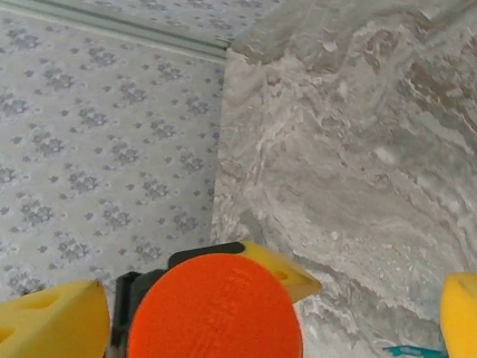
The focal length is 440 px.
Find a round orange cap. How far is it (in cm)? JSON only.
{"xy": [216, 336], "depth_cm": 12.4}
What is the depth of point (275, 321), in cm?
12.6
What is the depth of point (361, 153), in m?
0.478
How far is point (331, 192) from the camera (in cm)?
51.2
